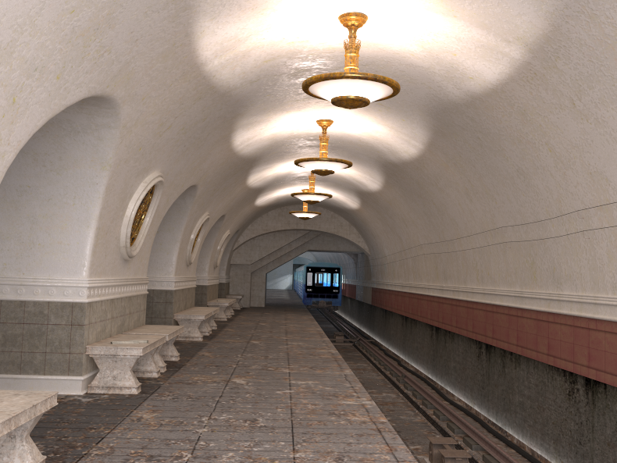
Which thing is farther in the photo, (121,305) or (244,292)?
(244,292)

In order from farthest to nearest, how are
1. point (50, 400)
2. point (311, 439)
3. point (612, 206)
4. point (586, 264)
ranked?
point (586, 264) → point (612, 206) → point (311, 439) → point (50, 400)

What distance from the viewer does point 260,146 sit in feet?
42.9

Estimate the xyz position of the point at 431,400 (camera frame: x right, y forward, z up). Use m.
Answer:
(2.30, 12.93, -3.16)

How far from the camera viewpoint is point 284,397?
759 centimetres

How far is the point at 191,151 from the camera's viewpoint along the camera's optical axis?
1007cm

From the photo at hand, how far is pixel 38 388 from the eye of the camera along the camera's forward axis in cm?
740

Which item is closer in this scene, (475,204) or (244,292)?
(475,204)

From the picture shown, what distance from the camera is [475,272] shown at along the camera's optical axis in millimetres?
12448

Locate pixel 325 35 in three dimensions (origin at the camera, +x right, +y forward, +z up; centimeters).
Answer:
(19, 764, 217)

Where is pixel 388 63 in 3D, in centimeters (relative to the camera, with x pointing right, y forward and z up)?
(98, 846, 206)

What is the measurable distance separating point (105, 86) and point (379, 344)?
1984cm

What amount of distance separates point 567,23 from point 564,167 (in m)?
2.32

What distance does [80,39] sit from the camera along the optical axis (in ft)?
16.1

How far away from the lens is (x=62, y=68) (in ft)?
16.3

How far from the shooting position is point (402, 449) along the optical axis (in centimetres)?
546

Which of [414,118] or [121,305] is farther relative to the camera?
[414,118]

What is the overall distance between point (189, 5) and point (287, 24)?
1596 mm

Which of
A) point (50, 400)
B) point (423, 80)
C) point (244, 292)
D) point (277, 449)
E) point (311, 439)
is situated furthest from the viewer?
point (244, 292)

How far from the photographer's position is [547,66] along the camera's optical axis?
21.5ft

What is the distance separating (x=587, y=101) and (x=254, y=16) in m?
3.25

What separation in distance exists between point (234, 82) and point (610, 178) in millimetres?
4402

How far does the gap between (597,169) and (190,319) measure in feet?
28.6
